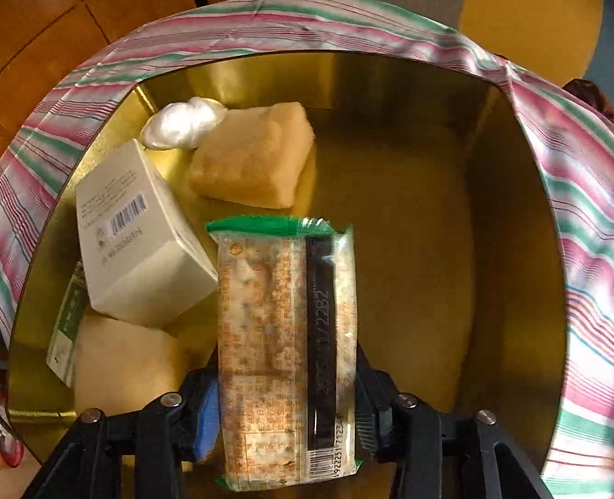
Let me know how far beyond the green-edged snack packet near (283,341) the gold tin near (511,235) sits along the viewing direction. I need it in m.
0.04
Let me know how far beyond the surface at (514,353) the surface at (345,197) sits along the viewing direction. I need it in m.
0.06
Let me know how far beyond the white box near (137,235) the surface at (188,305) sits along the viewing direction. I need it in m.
0.04
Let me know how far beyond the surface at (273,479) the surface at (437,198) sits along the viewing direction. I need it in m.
0.08
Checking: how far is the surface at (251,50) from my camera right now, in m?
0.25
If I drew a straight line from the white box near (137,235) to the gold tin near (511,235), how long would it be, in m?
0.19
